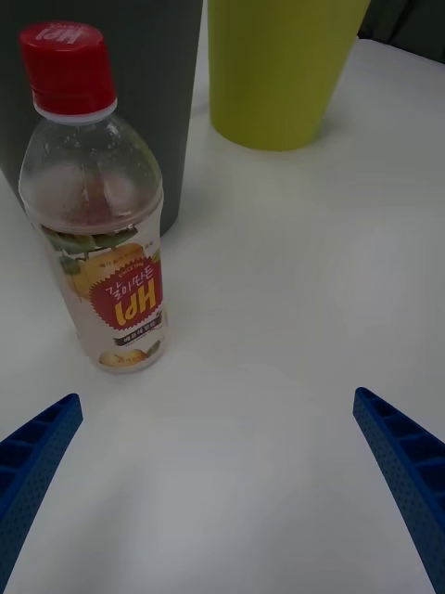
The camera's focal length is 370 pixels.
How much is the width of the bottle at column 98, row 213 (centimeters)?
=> 6.6 cm.
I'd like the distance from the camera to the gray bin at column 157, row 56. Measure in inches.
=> 8.7 in.
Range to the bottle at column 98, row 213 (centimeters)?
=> 16.2 cm.
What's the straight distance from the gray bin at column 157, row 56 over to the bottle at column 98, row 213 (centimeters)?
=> 12.8 cm.
